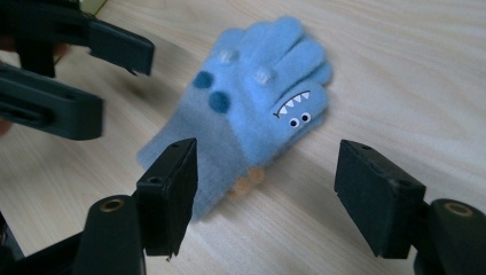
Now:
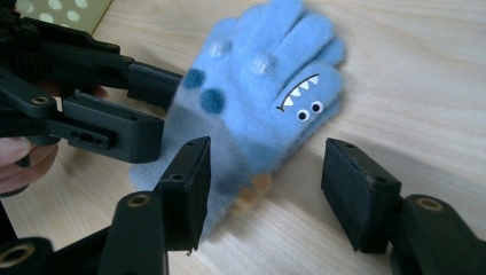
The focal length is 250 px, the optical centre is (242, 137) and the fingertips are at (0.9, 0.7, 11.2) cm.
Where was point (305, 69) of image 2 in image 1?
[299, 85]
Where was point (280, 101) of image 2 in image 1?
[276, 109]
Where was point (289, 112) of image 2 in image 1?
[283, 119]
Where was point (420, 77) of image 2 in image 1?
[385, 103]
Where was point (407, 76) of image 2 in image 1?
[376, 101]
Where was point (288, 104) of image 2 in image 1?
[283, 112]
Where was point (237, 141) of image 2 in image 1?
[238, 138]
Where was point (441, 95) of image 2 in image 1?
[399, 119]
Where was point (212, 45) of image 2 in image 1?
[222, 52]
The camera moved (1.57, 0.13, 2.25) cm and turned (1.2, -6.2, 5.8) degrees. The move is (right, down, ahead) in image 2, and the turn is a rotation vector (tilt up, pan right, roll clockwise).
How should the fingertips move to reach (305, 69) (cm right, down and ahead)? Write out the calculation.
In image 1: (299, 85)
Lens distortion: small
Corrected for the turn = (299, 85) rotated by (-1.2, 6.2, -5.8) degrees = (322, 82)
Parallax in x = 322 − 305 = 17 px
Pixels from centre = 322 − 242 = 80 px
Depth = (focal length × move right − pixels from centre × move ahead) ÷ parallax = (250 × 1.57 − 80 × 2.25) ÷ 17 = (392.5 − 180) ÷ 17 = 212.5 ÷ 17 = 12.5 cm
Right of the camera = (x − centre x) × depth ÷ focal length = (305 − 242) × 12.5 ÷ 250 = 3.1 cm
Down from the camera = (y − centre y) × depth ÷ focal length = (69 − 137) × 12.5 ÷ 250 = -3.4 cm
From the fingertips = (right, down, depth) − fingertips = (3.1, -3.4, 12.5) − (0.9, 0.7, 11.2) = (2.2, -4.1, 1.3) cm
Between the fingers? no
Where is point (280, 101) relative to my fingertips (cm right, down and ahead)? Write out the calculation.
In image 1: (276, 109)
Lens distortion: small
Corrected for the turn = (276, 109) rotated by (-1.2, 6.2, -5.8) degrees = (301, 109)
Parallax in x = 301 − 280 = 21 px
Pixels from centre = 301 − 242 = 59 px
Depth = (focal length × move right − pixels from centre × move ahead) ÷ parallax = (250 × 1.57 − 59 × 2.25) ÷ 21 = (392.5 − 132.75) ÷ 21 = 259.75 ÷ 21 = 12.4 cm
Right of the camera = (x − centre x) × depth ÷ focal length = (280 − 242) × 12.4 ÷ 250 = 1.9 cm
Down from the camera = (y − centre y) × depth ÷ focal length = (101 − 137) × 12.4 ÷ 250 = -1.8 cm
From the fingertips = (right, down, depth) − fingertips = (1.9, -1.8, 12.4) − (0.9, 0.7, 11.2) = (1.0, -2.5, 1.2) cm
Between the fingers? no
